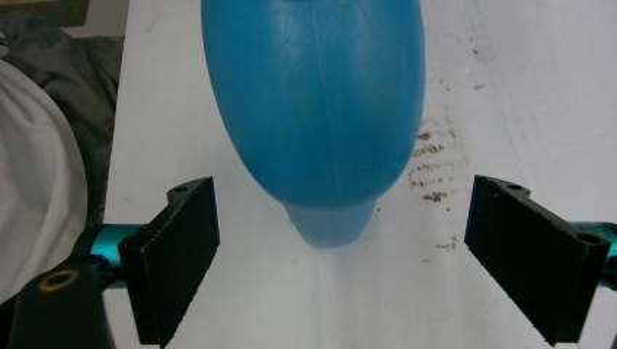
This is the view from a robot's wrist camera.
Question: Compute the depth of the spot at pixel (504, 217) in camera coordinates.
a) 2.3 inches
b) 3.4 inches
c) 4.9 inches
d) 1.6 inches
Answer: b

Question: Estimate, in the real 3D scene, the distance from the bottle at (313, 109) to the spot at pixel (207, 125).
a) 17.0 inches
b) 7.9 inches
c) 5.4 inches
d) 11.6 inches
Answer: b

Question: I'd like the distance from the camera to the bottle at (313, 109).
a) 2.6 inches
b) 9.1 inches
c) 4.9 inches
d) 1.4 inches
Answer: a

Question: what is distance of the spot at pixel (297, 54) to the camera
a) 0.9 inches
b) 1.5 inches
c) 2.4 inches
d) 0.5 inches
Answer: c

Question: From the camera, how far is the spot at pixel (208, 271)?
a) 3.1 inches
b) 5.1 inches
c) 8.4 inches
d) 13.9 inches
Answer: c

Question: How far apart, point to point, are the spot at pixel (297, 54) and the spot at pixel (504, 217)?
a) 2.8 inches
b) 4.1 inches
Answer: a

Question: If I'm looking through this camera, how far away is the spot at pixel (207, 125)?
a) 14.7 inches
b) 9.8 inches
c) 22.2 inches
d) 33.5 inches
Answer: b

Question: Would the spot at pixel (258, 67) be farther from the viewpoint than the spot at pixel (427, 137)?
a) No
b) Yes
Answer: a

